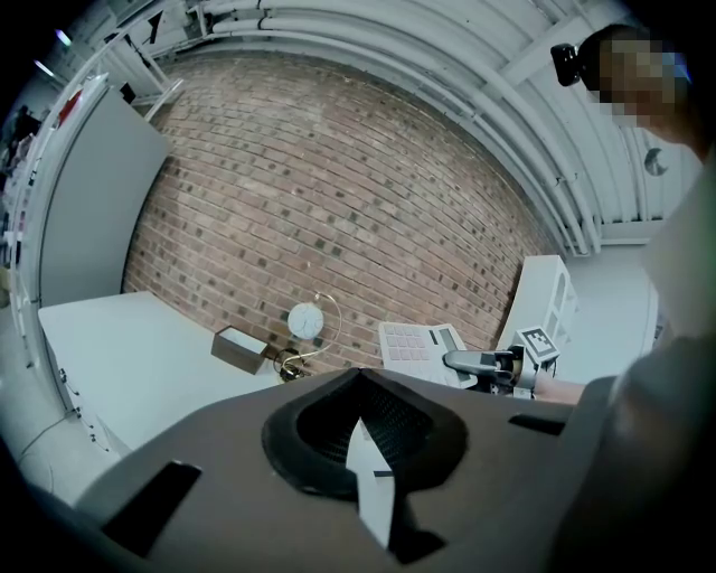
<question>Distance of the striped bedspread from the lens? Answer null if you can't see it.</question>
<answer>null</answer>
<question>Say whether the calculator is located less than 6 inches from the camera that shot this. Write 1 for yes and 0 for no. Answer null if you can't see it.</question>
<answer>0</answer>
